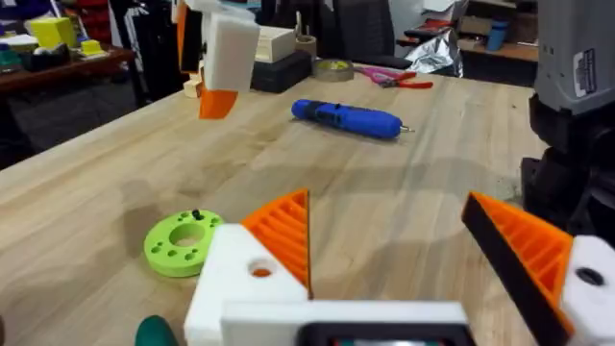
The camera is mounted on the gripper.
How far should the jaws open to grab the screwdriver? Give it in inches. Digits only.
1.7
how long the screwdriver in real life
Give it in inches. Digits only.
8.8
